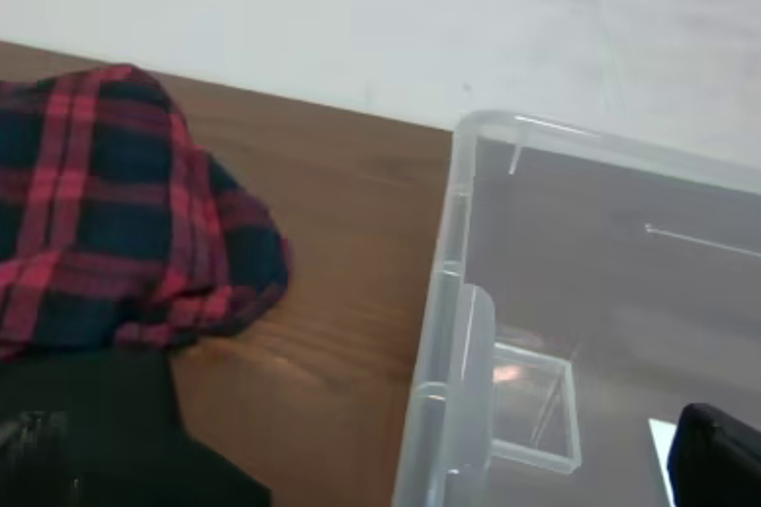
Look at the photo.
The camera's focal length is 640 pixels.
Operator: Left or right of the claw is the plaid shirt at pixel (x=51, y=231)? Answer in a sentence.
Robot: With the gripper as reference, the plaid shirt sits to the left.
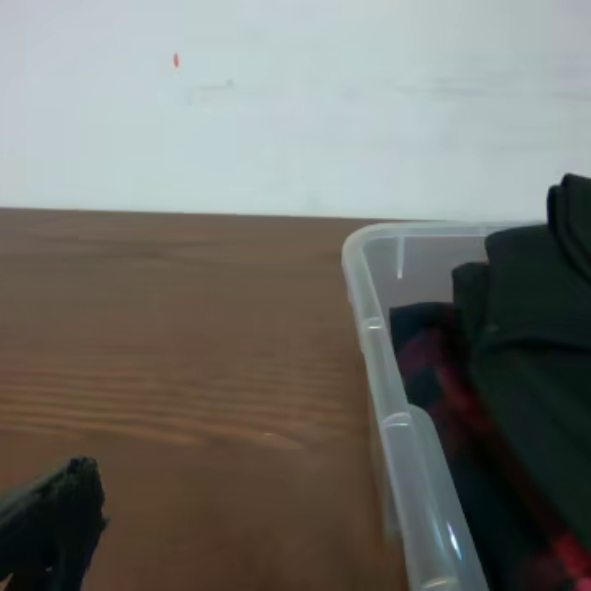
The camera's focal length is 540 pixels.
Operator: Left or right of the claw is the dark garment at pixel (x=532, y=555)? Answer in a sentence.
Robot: With the gripper as reference, the dark garment at pixel (x=532, y=555) sits to the right.
